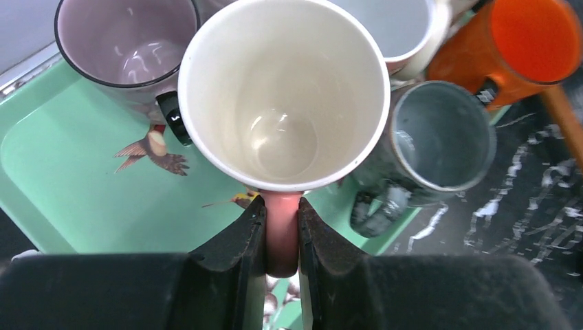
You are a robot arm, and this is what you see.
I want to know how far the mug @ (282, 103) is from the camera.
It's 0.159 metres away.
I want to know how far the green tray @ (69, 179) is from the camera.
It's 0.245 metres away.
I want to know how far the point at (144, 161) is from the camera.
It's 0.256 metres away.
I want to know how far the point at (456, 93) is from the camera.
It's 0.213 metres away.
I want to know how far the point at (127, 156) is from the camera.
It's 0.255 metres away.
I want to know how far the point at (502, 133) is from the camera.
It's 0.316 metres away.
